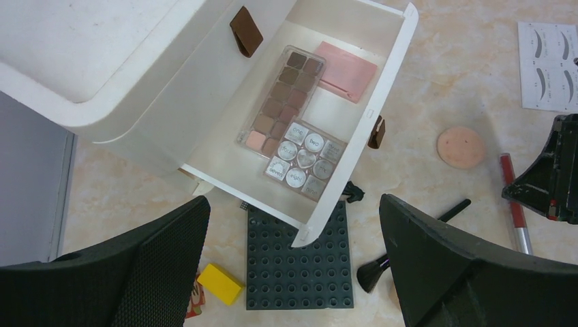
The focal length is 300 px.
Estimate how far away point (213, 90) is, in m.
0.243
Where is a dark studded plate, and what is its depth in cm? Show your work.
Position in the image: (300, 266)
Opposite edges: (247, 256), (349, 255)
Size in pixels = sqrt((349 - 247)^2 + (256 - 255)^2) = 102 px
True size: about 12.6 cm
Depth = focal length * true size / size in pixels = 300 * 12.6 / 102 = 37.1 cm
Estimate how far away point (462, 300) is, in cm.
7.7
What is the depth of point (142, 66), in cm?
17.4
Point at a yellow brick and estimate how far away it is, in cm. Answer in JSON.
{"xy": [221, 283], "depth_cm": 34.5}
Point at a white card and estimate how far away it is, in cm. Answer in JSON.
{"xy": [549, 65], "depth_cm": 42.5}
